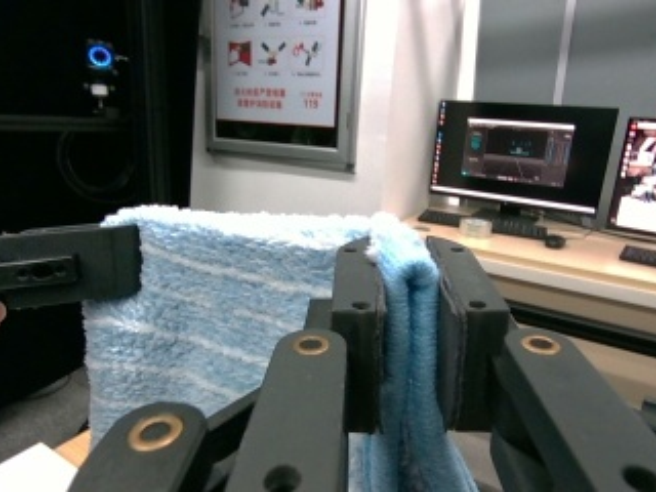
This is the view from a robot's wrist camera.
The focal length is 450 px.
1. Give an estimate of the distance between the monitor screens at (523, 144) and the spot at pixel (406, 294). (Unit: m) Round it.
1.63 meters
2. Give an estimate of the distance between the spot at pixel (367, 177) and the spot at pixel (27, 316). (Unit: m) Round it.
1.15 meters
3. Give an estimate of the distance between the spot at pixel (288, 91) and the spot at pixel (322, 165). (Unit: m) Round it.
0.27 meters
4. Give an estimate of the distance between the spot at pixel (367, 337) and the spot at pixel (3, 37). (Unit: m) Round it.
1.51 meters
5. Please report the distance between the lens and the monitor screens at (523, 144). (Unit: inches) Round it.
60 inches
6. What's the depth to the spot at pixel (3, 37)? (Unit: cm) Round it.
120 centimeters
